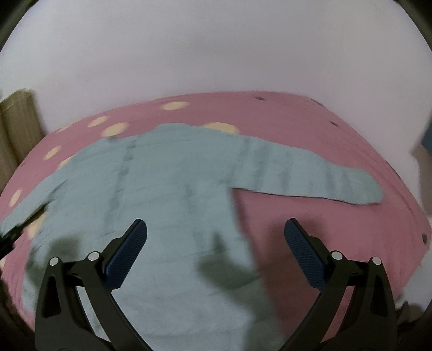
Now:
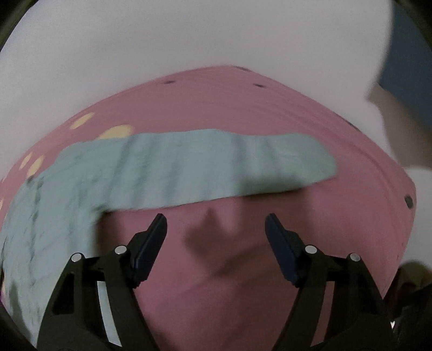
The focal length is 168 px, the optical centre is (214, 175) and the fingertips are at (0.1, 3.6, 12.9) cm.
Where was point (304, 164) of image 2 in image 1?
[365, 191]
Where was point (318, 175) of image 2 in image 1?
[372, 200]
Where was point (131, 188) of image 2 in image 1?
[254, 175]
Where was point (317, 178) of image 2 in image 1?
[370, 202]
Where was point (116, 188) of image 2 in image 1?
[240, 172]
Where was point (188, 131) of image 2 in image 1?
[292, 147]
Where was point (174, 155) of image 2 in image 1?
[284, 161]
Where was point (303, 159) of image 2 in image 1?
[364, 187]
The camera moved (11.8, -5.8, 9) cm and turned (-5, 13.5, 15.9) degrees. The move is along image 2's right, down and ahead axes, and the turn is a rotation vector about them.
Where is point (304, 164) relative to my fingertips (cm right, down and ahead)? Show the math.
In image 1: (365, 191)
Lens distortion: too large to triangulate
Depth by eye ≈ 24.7 cm
Right of the camera ≈ 14.8 cm
Down from the camera ≈ -1.9 cm
Offset = (right, down, depth) - fingertips = (14.8, -1.9, 24.7) - (0.1, 3.6, 12.9) = (14.7, -5.5, 11.8) cm
Between the fingers? no
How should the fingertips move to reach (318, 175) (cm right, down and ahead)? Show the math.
In image 1: (372, 200)
Lens distortion: too large to triangulate
Depth by eye ≈ 23.3 cm
Right of the camera ≈ 16.6 cm
Down from the camera ≈ 0.0 cm
Offset = (right, down, depth) - fingertips = (16.6, 0.0, 23.3) - (0.1, 3.6, 12.9) = (16.5, -3.6, 10.4) cm
Between the fingers? no
